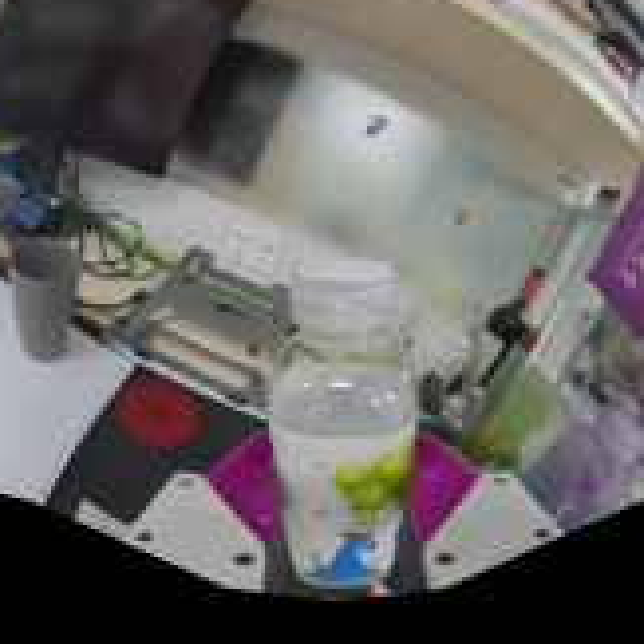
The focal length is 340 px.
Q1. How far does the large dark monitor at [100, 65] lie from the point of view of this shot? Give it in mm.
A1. Approximately 316 mm.

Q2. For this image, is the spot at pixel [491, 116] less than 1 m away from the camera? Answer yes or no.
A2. Yes.

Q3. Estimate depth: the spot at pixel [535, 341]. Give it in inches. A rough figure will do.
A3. Approximately 16 in.

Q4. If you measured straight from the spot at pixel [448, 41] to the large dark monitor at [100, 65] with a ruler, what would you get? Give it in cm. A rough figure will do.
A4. Approximately 49 cm.

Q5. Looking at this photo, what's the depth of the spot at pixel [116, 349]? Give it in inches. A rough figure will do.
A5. Approximately 14 in.

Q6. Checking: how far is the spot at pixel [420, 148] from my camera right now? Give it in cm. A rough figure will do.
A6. Approximately 48 cm.

